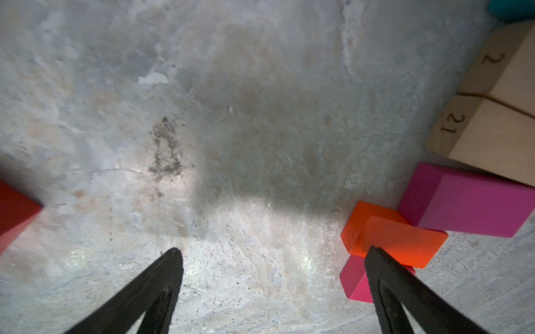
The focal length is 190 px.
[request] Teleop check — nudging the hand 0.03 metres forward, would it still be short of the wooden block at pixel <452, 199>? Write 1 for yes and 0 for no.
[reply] 0
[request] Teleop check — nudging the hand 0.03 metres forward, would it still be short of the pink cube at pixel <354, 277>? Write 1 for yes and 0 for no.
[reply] 0
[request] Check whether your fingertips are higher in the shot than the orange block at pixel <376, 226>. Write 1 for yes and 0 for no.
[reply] 0.
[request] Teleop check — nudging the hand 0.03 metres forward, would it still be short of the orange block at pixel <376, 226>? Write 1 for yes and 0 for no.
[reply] 0
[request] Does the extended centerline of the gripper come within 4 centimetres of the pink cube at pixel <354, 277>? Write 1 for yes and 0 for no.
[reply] 0
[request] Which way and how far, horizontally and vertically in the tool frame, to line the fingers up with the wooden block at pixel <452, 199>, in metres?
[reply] 0.090 metres right, 0.031 metres up.
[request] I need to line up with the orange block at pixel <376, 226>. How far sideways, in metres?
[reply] 0.054 metres right.
